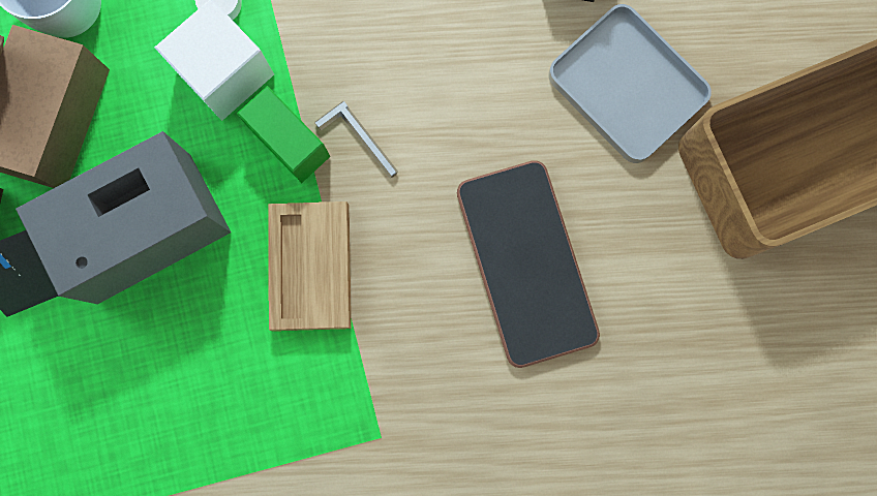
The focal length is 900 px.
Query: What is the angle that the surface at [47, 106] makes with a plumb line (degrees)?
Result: 90
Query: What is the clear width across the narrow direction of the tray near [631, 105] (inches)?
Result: 3.0
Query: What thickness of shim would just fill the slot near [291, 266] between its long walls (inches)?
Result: 0.6
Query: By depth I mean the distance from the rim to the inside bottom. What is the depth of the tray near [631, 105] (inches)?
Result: 0.4
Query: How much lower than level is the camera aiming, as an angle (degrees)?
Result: 82
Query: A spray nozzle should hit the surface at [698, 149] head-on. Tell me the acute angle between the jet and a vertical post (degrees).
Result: 90
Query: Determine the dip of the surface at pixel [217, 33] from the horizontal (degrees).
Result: 0
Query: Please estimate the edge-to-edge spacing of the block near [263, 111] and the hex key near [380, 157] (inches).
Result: 0.3
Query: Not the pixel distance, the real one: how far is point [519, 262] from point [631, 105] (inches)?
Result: 5.8
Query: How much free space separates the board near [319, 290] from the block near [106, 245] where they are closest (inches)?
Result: 1.2
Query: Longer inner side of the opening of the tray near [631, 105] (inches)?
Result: 3.8
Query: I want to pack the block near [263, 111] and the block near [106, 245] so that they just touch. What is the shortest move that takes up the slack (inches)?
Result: 1.9
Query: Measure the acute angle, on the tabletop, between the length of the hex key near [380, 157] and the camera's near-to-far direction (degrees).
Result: 34
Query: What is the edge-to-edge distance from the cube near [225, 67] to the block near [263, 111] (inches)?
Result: 0.7
